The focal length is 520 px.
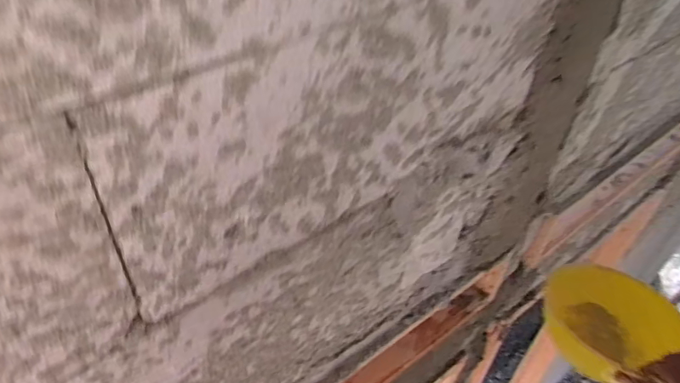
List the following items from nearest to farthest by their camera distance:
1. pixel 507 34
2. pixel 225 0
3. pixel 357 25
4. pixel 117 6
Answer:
pixel 117 6, pixel 225 0, pixel 357 25, pixel 507 34

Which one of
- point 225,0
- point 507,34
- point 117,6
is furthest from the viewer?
point 507,34

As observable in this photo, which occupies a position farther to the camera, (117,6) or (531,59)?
(531,59)

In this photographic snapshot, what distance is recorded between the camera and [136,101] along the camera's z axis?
0.30 meters

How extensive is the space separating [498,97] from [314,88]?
0.28 meters

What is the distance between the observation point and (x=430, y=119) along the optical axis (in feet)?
1.69

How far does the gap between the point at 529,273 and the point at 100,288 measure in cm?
97.2

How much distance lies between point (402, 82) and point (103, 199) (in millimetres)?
256

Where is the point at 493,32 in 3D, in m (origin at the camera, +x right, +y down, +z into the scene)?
(0.147, -0.151, 0.500)

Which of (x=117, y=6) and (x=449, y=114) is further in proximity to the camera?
(x=449, y=114)

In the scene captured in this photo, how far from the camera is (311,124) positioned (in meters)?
0.41

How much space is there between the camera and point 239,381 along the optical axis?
0.55 metres

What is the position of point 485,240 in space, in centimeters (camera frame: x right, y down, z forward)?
(22.2, 7.5, 77.8)

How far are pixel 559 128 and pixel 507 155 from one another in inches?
4.45

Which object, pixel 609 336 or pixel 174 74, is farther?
pixel 609 336

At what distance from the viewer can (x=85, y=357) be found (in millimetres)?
382

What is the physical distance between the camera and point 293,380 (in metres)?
0.64

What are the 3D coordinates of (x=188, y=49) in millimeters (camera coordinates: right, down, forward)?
(-86, -80, 305)

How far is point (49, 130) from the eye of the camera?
27.9 centimetres

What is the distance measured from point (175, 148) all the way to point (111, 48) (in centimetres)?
7.7

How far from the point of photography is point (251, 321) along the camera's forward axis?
1.641 ft

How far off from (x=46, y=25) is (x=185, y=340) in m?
0.29

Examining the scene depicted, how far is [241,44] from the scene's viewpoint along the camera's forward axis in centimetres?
32.6
